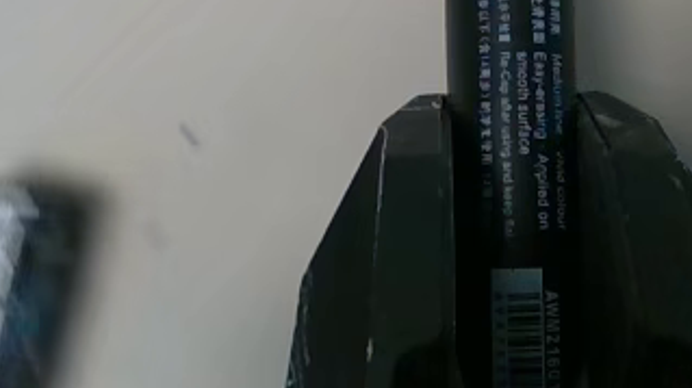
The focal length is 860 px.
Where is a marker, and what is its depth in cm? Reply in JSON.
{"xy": [510, 59], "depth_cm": 11.3}
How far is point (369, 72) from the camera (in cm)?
14.3
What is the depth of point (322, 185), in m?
0.139
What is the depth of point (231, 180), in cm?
14.0
